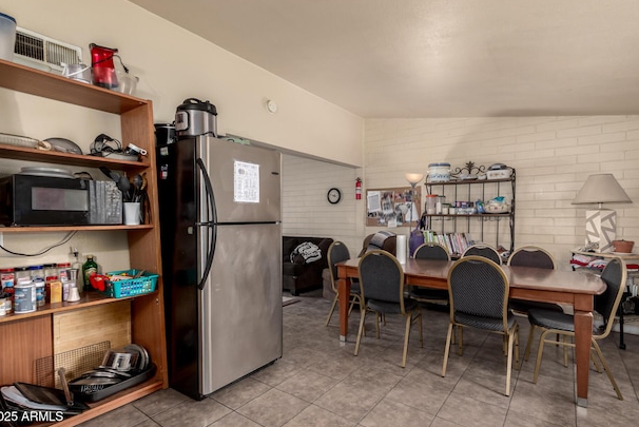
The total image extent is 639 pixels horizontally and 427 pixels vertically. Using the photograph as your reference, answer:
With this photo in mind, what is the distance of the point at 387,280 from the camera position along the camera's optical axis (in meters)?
2.89

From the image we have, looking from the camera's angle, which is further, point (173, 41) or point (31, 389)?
point (173, 41)

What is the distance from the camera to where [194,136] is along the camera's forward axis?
2.38 m

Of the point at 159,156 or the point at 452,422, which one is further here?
the point at 159,156

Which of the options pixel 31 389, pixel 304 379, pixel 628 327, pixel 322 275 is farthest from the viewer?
pixel 322 275

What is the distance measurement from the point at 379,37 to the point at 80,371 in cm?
318

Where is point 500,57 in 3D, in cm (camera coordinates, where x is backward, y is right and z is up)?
(-255, 138, 119)

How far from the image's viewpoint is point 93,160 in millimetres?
2152

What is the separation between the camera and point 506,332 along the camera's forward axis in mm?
2425

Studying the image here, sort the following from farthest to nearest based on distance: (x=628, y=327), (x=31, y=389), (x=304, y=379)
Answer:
(x=628, y=327)
(x=304, y=379)
(x=31, y=389)

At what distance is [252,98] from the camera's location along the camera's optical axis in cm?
344

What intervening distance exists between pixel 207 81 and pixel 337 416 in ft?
9.26

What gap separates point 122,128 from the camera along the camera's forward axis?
252 cm

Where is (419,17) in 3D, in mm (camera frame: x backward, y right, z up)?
(-2214, 657, 1291)

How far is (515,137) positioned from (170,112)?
3.97 metres

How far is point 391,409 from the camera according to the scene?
218cm

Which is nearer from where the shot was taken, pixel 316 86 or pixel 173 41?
pixel 173 41

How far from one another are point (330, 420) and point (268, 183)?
1.67 meters

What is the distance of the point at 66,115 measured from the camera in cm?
226

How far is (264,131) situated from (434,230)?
2.83 meters

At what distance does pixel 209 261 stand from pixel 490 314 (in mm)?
2031

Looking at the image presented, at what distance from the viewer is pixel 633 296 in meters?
3.30

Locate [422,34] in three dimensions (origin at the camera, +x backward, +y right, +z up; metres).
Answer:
(-2.41, 0.74, 1.28)
